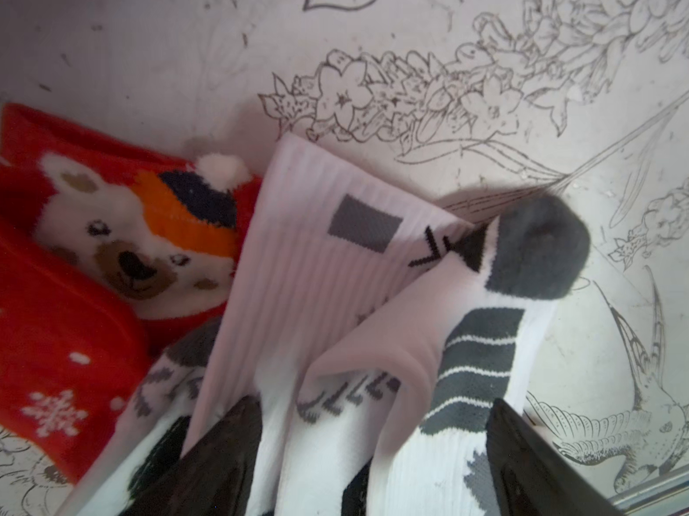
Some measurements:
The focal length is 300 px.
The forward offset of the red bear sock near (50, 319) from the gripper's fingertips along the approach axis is 0.6 cm.
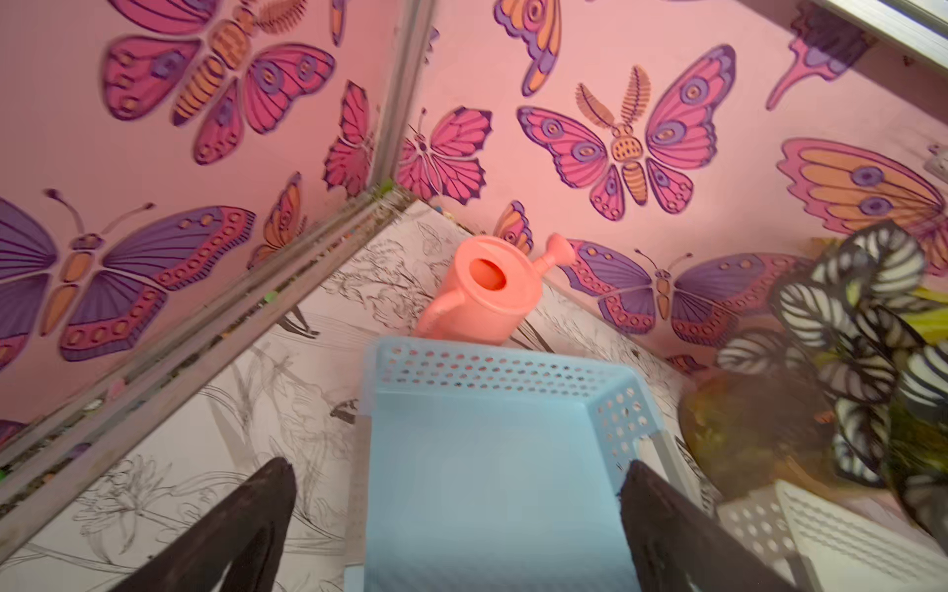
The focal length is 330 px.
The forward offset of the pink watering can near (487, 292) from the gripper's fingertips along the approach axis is 20.8 cm.
